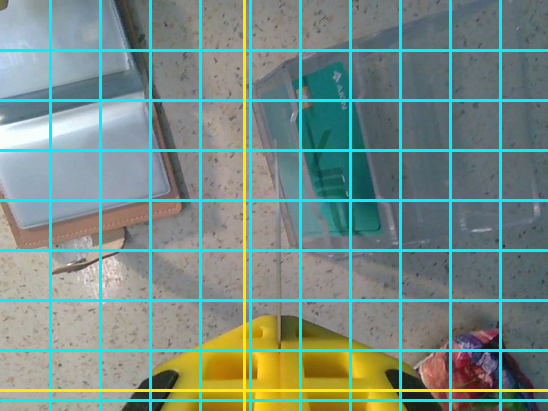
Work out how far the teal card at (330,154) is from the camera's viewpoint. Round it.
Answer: 17cm
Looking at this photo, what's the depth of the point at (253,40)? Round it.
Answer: 20cm
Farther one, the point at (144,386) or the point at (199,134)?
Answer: The point at (199,134)
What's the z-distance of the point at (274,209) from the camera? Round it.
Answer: 21cm
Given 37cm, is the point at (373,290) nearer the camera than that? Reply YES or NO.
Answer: YES
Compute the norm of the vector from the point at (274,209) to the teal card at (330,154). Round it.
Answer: 6cm
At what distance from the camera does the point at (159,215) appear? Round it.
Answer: 20cm
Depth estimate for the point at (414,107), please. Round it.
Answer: 21cm
